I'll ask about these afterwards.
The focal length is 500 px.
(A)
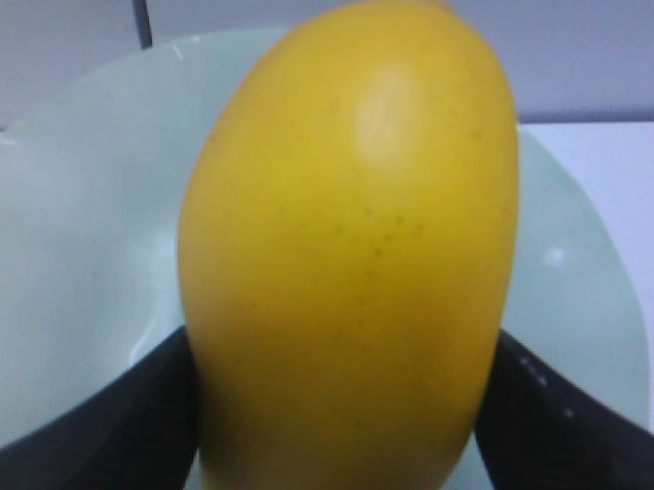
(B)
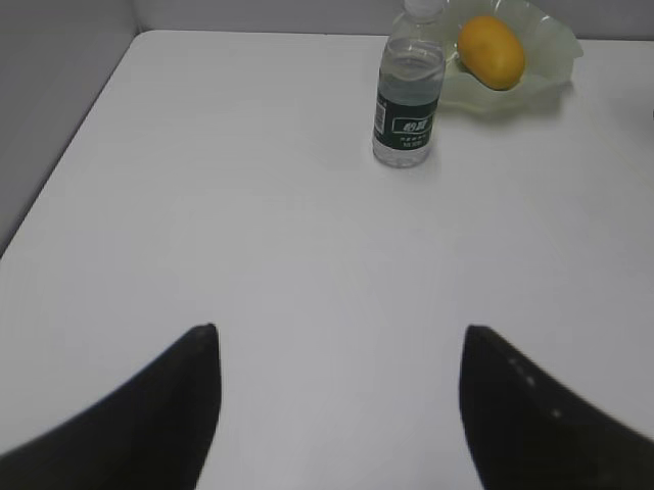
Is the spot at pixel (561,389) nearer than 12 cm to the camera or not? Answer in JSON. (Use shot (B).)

{"value": true}

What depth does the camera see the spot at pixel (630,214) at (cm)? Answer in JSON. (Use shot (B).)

{"value_cm": 47.1}

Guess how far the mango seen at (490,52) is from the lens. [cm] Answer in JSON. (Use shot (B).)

{"value_cm": 57.6}

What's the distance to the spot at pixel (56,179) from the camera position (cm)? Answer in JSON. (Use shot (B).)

{"value_cm": 50.3}

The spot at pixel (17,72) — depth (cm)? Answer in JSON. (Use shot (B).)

{"value_cm": 46.0}

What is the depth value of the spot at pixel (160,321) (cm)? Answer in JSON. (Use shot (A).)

{"value_cm": 18.8}

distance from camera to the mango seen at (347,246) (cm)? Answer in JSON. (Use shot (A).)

{"value_cm": 7.5}

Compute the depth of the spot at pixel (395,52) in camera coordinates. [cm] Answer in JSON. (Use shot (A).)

{"value_cm": 7.7}

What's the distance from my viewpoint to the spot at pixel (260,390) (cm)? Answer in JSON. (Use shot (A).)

{"value_cm": 8.6}

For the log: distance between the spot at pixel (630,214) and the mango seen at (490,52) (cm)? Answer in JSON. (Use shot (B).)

{"value_cm": 23.4}

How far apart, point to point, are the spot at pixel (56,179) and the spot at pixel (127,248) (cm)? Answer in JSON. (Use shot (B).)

{"value_cm": 12.9}

